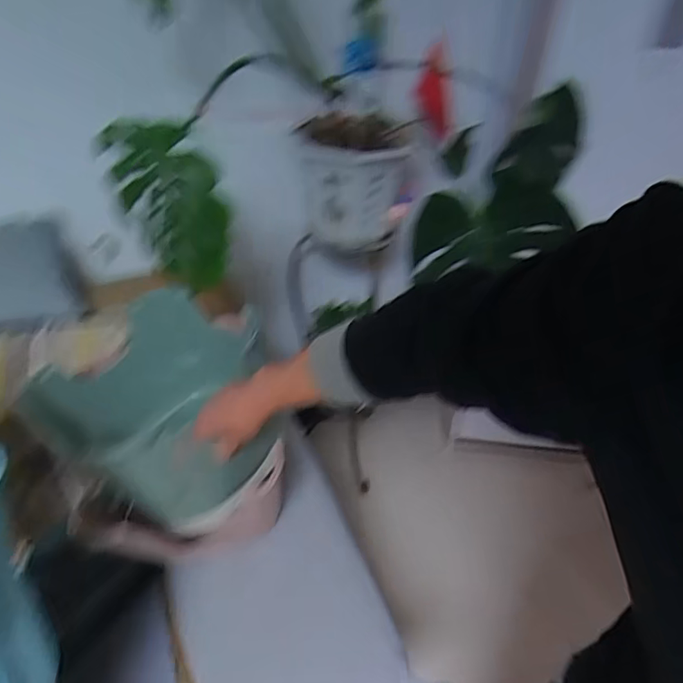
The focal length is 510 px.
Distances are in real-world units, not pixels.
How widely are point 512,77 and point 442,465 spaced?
119.0cm

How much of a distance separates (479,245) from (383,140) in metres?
0.576

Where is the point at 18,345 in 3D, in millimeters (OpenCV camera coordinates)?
(-647, 8, 1027)

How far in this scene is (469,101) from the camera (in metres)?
1.087

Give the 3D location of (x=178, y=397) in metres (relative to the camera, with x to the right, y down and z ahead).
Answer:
(-0.273, 0.094, 0.858)

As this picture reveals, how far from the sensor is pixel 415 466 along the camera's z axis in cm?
173.6

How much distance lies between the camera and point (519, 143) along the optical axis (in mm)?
942

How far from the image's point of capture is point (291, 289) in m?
1.450

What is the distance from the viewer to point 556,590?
4.942ft

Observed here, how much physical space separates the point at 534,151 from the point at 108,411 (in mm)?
900

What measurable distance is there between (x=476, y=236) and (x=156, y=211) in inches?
20.32

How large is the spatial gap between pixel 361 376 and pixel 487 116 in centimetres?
91.3

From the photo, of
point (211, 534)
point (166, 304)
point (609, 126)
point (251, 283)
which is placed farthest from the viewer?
point (251, 283)

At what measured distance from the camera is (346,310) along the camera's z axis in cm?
157.6

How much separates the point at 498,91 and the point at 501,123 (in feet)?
0.338

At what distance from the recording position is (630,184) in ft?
3.688

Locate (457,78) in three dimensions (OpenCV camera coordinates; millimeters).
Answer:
(231, -523, 1019)

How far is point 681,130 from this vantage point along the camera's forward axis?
3.554 ft

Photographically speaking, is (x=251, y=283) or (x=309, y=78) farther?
(x=251, y=283)

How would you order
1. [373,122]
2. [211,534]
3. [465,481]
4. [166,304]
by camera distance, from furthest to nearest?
1. [465,481]
2. [373,122]
3. [166,304]
4. [211,534]

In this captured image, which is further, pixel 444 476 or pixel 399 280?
pixel 444 476

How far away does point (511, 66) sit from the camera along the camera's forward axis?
1.084 meters

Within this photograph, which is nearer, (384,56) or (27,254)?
(384,56)
